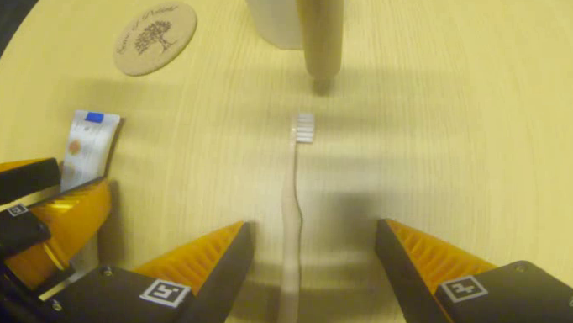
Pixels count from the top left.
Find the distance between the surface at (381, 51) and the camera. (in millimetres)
The camera is 183mm from the surface at (381, 51).

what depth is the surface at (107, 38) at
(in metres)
Approximately 0.219m.

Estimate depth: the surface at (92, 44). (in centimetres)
Depth: 22.1cm.

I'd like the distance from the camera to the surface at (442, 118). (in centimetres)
The surface at (442, 118) sits about 16.7cm away.

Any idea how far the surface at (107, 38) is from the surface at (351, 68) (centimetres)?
Around 25.9cm, point to point.

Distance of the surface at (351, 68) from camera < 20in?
Yes

